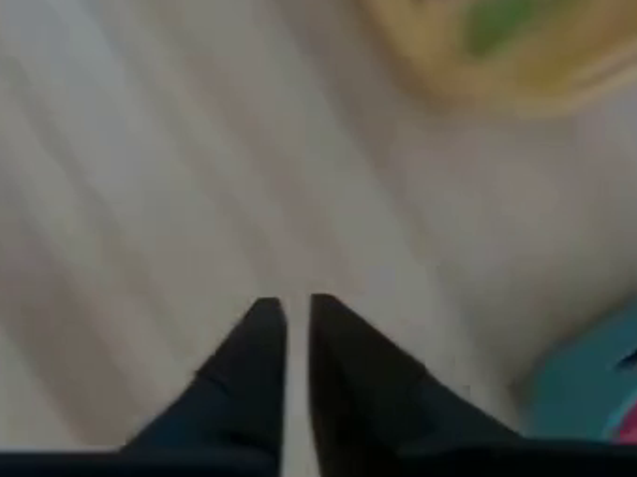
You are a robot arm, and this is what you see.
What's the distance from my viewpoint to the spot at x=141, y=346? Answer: Approximately 21.6cm
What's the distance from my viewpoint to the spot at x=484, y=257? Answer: Approximately 23.9cm
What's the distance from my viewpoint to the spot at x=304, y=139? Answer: Approximately 22.3cm
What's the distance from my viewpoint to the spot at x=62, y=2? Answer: Approximately 20.3cm
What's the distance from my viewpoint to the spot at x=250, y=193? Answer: Approximately 22.0cm
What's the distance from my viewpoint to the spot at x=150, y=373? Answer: Approximately 21.7cm
